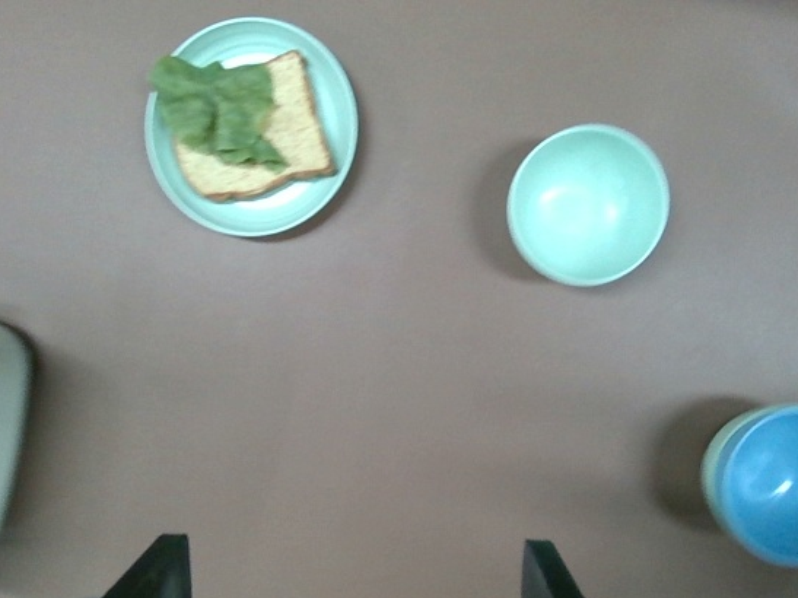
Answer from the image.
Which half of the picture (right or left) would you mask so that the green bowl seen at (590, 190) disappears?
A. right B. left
A. right
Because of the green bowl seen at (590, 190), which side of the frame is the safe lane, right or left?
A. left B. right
A. left
